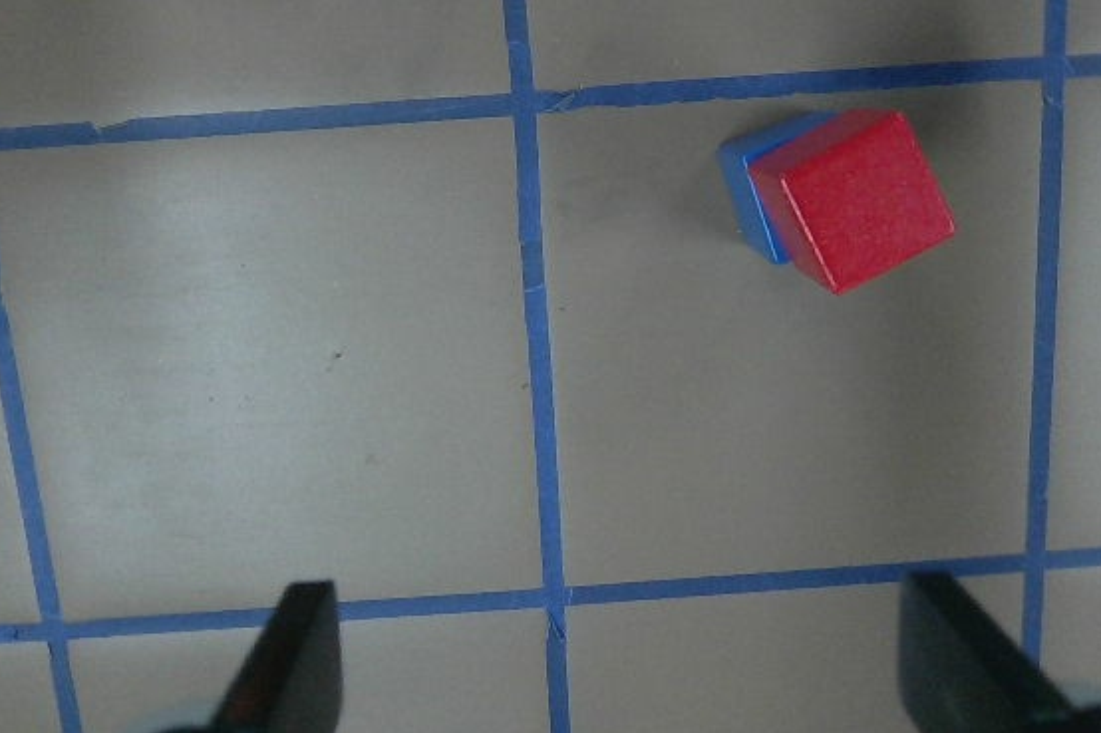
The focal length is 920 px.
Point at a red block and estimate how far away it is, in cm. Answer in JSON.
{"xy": [855, 205], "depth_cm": 32.5}
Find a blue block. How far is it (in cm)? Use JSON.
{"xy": [746, 149], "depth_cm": 37.5}
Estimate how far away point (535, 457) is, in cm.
44.2
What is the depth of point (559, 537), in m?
0.449
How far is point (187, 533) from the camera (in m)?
0.445
